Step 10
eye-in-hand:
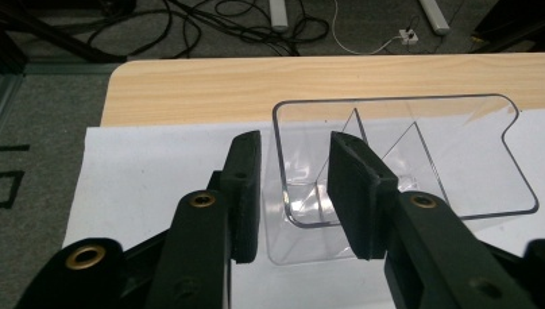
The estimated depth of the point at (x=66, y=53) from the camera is one hundred eight centimetres.
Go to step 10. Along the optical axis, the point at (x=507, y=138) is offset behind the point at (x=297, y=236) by fourteen centimetres.
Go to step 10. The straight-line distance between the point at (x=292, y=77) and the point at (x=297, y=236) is twenty-two centimetres.
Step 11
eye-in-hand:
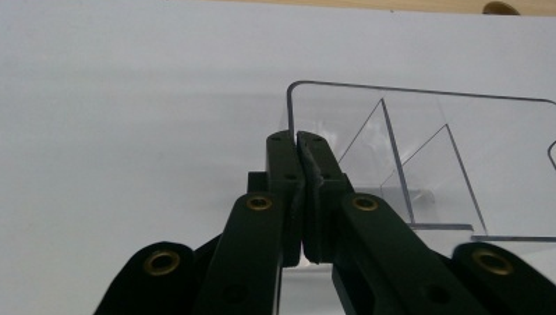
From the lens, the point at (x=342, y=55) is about twenty-six centimetres away.
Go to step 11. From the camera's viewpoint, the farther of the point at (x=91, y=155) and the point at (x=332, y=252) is the point at (x=91, y=155).
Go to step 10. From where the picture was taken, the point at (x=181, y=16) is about one hundred twenty-four centimetres away.
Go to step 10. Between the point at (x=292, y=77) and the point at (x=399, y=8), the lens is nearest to the point at (x=292, y=77).
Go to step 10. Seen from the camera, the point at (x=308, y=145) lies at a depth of seventeen centimetres.
